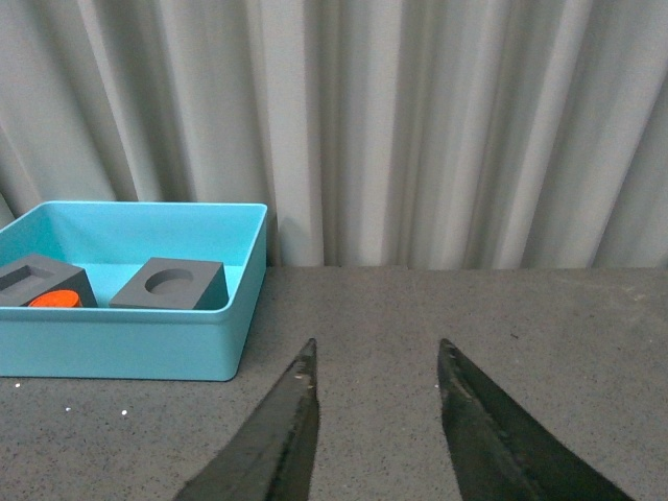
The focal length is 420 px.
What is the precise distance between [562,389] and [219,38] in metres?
0.556

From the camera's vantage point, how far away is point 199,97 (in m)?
0.522

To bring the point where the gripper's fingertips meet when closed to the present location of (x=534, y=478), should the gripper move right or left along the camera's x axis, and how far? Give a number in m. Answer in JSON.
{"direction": "right", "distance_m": 0.021}

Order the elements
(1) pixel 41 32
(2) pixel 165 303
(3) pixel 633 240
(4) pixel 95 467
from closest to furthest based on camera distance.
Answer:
(4) pixel 95 467 < (2) pixel 165 303 < (1) pixel 41 32 < (3) pixel 633 240

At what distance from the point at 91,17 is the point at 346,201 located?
0.379 metres

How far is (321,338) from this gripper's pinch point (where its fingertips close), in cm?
40.1

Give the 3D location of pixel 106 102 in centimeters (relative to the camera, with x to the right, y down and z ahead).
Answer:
(-29.9, -20.0, 54.0)

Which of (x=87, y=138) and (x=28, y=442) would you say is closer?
(x=28, y=442)

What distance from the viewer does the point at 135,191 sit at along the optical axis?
59.7 centimetres

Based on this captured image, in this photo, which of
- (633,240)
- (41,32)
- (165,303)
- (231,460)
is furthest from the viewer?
(633,240)

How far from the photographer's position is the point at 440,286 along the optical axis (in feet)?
1.945

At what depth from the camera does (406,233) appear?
2.141 ft

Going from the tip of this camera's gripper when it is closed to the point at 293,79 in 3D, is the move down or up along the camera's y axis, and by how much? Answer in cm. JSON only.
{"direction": "up", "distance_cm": 23.4}

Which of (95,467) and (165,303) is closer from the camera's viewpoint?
(95,467)

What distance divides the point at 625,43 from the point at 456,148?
0.224 m

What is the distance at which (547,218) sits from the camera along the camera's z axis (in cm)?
62.1

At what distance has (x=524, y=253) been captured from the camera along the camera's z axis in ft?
2.113

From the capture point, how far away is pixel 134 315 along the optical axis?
0.378m

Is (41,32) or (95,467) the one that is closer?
(95,467)

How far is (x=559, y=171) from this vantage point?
584 mm

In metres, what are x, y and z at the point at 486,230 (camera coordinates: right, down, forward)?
(0.234, -0.039, 0.638)

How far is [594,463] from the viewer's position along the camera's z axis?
1.185 ft

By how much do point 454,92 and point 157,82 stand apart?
39.0cm

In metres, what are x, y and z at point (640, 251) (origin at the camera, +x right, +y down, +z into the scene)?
(0.482, -0.007, 0.649)

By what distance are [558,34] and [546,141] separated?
4.84 inches

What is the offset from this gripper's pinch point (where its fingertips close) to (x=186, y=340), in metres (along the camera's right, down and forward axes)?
(-0.150, 0.060, 0.298)

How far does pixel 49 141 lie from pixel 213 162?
20.7 centimetres
